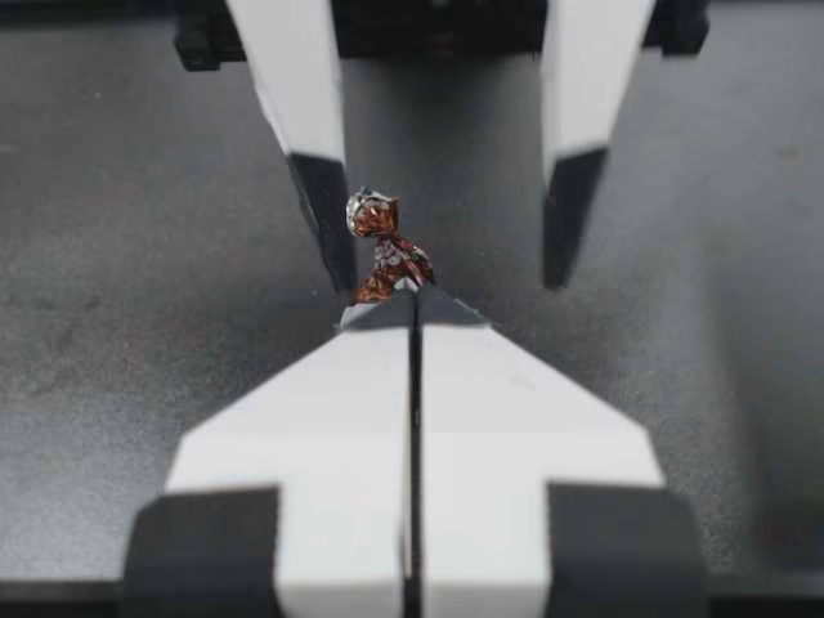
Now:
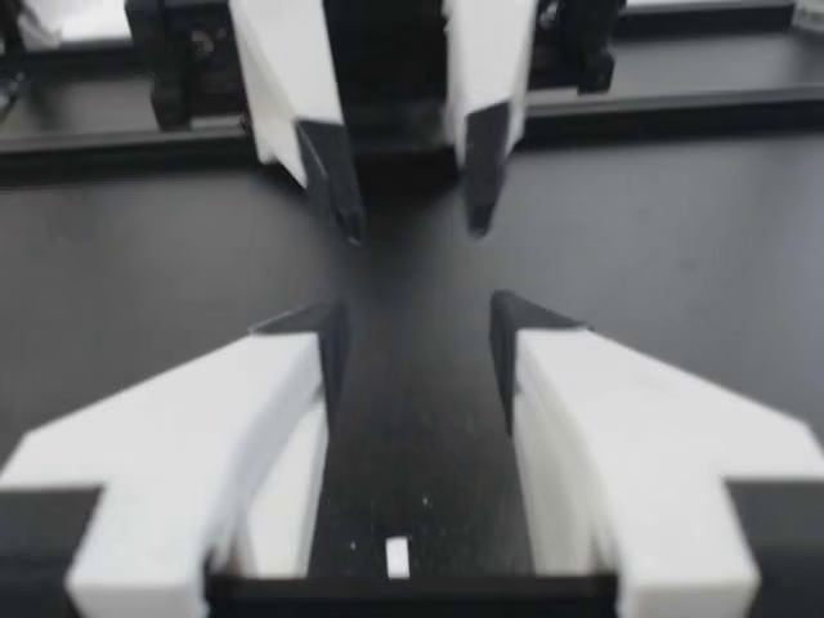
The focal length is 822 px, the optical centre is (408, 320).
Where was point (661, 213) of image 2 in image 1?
[757, 89]
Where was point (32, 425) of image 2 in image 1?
[74, 312]
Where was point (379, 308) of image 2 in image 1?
[438, 193]
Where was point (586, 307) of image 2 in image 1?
[666, 202]
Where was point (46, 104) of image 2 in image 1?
out of view
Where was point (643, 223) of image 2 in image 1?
[736, 101]
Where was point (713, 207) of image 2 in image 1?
[818, 85]
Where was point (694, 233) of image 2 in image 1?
[793, 117]
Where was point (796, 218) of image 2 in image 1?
out of view
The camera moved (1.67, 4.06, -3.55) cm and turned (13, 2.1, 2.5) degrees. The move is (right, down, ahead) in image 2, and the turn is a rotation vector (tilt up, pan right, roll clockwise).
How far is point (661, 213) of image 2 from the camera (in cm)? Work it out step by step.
Match in image 1: (757, 89)
Lens distortion: small
With the camera's turn undone = (757, 89) rotated by (-13, -2.1, -2.5) degrees = (704, 270)
Shift in y = 270 - 213 = 57 px
Pixels from centre = 270 - 320 = -50 px
Depth = (focal length · move down - pixels from centre · move ahead) / shift = (822 · 4.06 - (-50) · (-3.55)) / 57 = (3337.32 - 177.5) / 57 = 3159.82 / 57 = 55.4 cm
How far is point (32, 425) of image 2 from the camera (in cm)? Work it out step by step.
Match in image 1: (74, 312)
Lens distortion: small
With the camera's turn undone = (74, 312) rotated by (-13, -2.1, -2.5) degrees = (33, 519)
Shift in y = 519 - 425 = 94 px
Pixels from centre = 519 - 320 = 199 px
Depth = (focal length · move down - pixels from centre · move ahead) / shift = (822 · 4.06 - 199 · (-3.55)) / 94 = (3337.32 - (-706.45)) / 94 = 4043.77 / 94 = 43.0 cm
